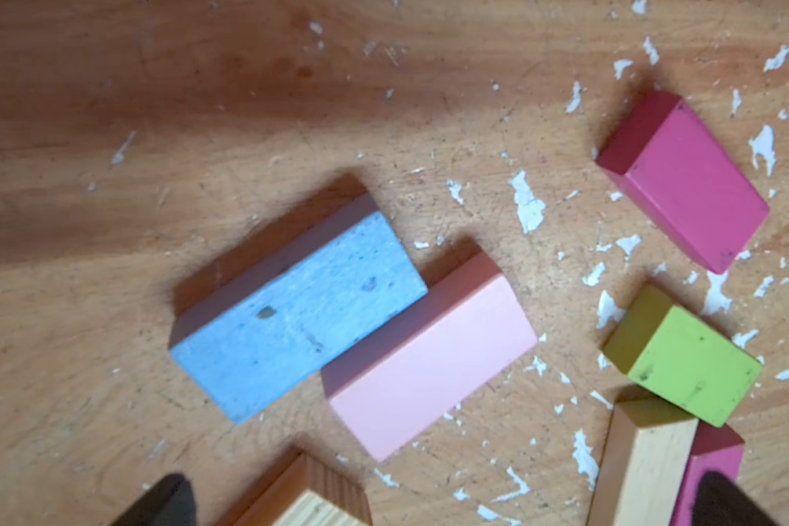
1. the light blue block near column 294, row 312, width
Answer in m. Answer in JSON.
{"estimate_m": 0.030}
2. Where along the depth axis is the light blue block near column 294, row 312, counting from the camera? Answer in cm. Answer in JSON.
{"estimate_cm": 13.3}
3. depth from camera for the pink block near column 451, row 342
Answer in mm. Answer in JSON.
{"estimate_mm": 152}
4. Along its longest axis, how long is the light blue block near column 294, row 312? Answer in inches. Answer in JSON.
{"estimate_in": 2.3}
